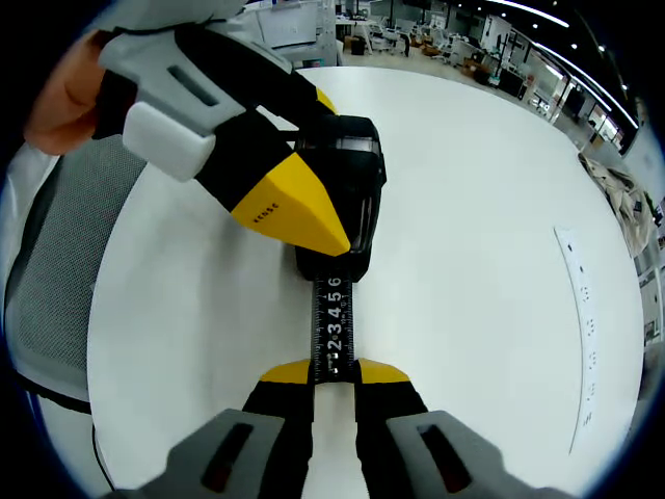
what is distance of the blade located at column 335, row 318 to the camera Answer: Roughly 11.8 centimetres from the viewpoint.
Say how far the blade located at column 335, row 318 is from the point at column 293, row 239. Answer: approx 5.5 centimetres
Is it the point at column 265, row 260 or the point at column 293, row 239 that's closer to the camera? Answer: Looks like the point at column 293, row 239.
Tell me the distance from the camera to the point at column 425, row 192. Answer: 18.2 centimetres.
